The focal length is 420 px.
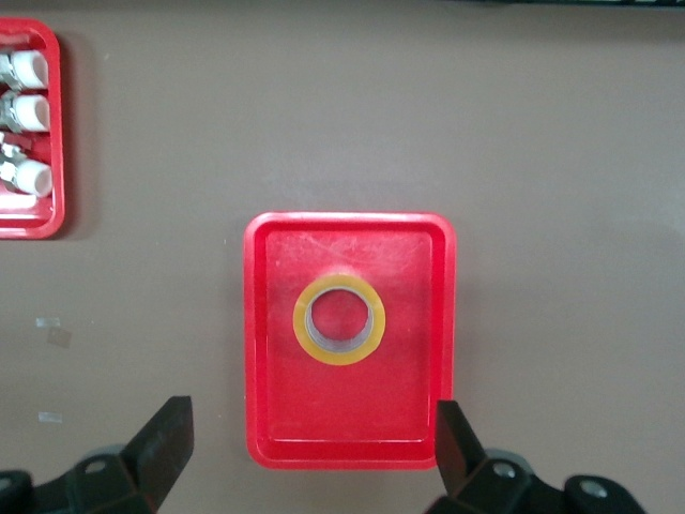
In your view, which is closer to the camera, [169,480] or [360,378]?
[169,480]

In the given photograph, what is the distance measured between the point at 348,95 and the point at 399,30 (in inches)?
4.14

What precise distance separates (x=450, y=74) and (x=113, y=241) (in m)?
0.490

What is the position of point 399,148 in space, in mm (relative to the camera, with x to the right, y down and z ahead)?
(70, -143, 535)

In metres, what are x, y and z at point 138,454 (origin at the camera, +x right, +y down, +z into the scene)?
(-0.057, 0.054, 0.113)

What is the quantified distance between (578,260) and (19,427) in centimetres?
78.8

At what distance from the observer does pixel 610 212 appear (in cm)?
54.1

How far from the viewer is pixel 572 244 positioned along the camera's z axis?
54.4cm

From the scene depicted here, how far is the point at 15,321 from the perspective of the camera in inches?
21.72

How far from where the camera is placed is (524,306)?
1.803ft

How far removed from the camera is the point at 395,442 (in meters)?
0.558

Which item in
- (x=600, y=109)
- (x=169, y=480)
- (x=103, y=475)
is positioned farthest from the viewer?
(x=600, y=109)

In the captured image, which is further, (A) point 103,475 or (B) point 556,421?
(B) point 556,421

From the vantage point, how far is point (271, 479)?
567mm

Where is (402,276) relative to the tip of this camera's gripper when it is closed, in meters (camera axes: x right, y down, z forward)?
(0.087, -0.036, 0.382)

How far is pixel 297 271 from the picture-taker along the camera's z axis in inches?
21.47

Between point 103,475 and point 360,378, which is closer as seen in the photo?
point 103,475

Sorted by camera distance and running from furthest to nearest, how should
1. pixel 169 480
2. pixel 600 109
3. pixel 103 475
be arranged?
pixel 600 109
pixel 169 480
pixel 103 475

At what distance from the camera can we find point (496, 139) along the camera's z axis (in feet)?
1.753

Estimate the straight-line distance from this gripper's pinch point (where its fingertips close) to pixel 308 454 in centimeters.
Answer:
42.5

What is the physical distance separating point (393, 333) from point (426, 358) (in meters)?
0.056

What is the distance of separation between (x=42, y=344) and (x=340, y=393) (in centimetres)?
40.9

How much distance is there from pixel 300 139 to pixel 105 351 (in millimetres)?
386

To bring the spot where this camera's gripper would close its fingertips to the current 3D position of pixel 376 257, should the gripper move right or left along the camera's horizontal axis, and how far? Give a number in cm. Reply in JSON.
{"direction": "right", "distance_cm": 5.1}

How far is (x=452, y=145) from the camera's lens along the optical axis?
0.535 m

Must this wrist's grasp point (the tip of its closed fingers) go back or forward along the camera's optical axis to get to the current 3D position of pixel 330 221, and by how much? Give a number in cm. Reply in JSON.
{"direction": "forward", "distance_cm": 35.2}

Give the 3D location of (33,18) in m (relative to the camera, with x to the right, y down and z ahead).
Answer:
(-0.396, -0.305, 0.524)
